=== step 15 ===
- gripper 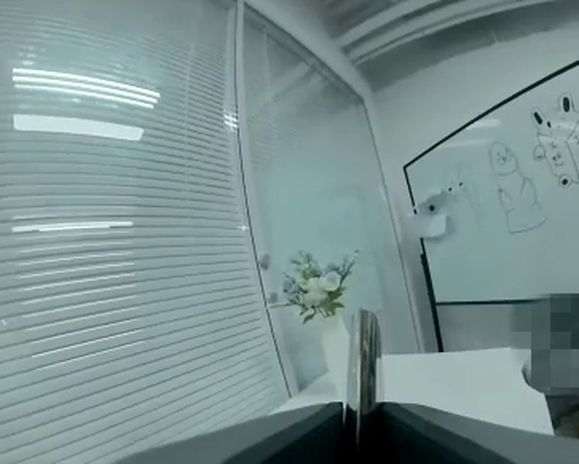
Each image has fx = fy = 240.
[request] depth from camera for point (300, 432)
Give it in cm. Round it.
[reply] 7 cm.
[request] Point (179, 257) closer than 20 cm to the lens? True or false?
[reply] False.
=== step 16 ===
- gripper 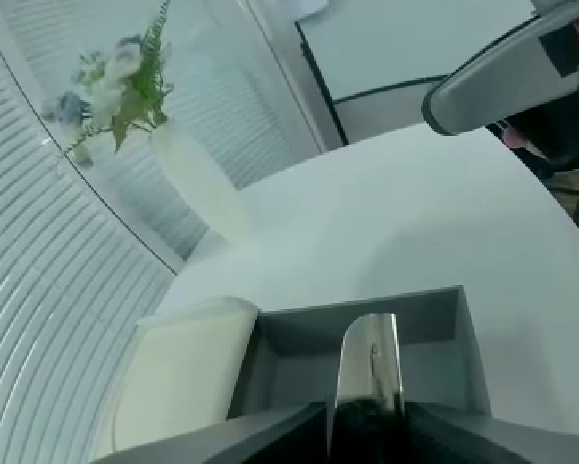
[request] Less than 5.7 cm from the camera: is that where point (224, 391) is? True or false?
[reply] False.
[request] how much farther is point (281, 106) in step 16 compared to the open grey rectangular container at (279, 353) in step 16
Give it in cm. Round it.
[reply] 96 cm.
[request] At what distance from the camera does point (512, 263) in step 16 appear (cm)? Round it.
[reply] 14 cm.
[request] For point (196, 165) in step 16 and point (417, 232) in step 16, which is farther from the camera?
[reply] Point (196, 165) in step 16.
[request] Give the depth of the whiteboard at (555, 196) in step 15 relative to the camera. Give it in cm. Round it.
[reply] 55 cm.
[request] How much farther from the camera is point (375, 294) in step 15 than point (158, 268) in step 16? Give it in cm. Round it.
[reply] 59 cm.
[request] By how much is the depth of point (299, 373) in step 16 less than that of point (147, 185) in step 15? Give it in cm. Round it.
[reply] 38 cm.
